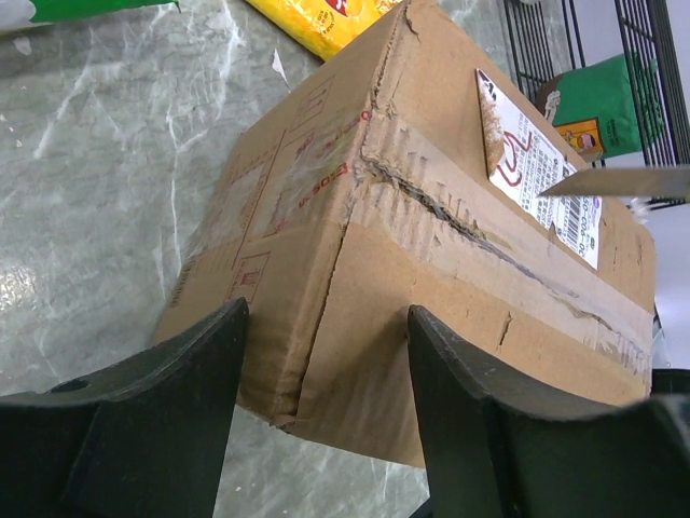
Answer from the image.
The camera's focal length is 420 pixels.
Relative to my gripper, is the yellow chips bag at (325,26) on the left or the right?
a. left
b. right
a. left
Identify whether the white shipping label at (530,166) is left or right of the gripper in the image.
a. left
b. right
b. right
How far away along the pointing direction is the white shipping label at (530,166) from the gripper fingertips?
a. 14 centimeters
b. 9 centimeters
b. 9 centimeters
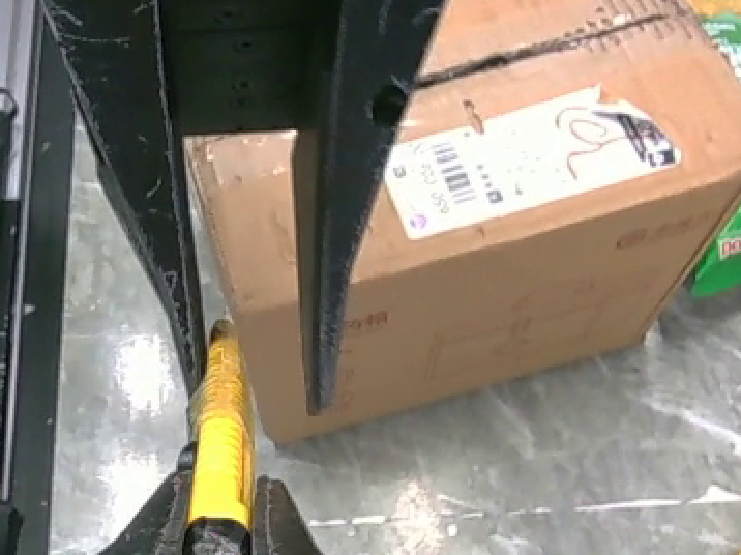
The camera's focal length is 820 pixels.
Relative to my gripper, is the white shipping label on the left or the right?
a. left
b. right
b. right
How far away along the pointing direction is the white shipping label from the gripper fingertips?
a. 13 centimeters
b. 24 centimeters
c. 47 centimeters
b. 24 centimeters
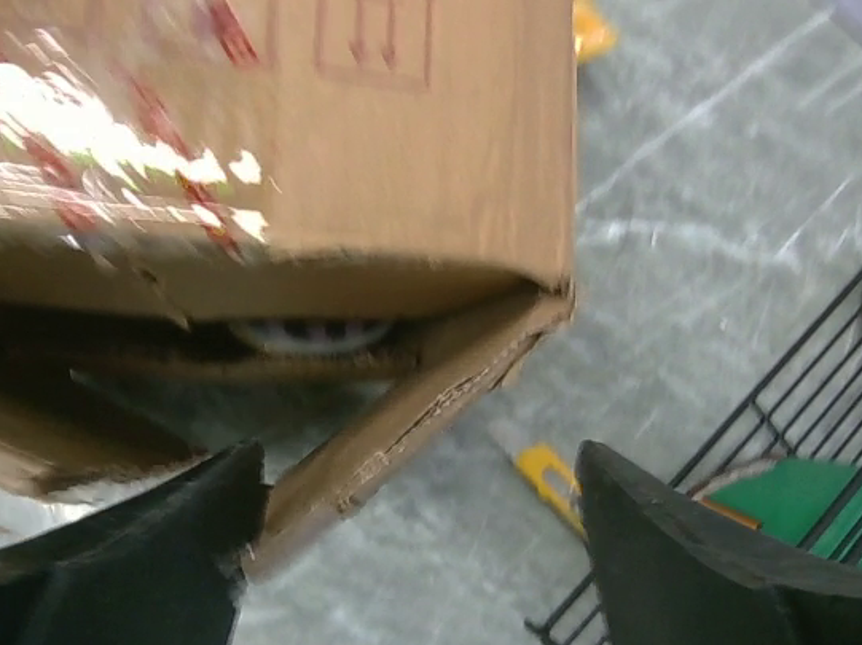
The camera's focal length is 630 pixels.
Relative to my gripper, is the box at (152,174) on the left or the right?
a. left
b. right
a. left
